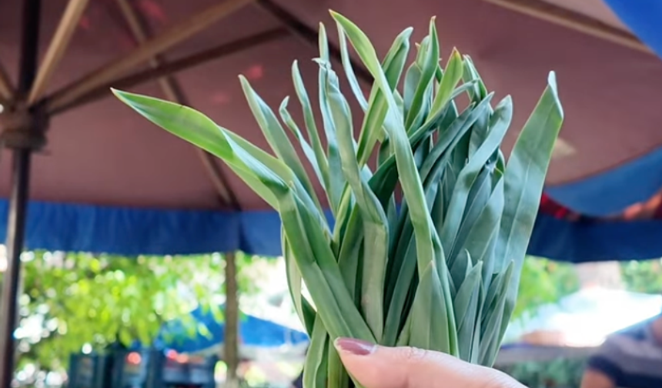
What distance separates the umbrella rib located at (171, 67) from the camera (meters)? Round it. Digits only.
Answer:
3.79
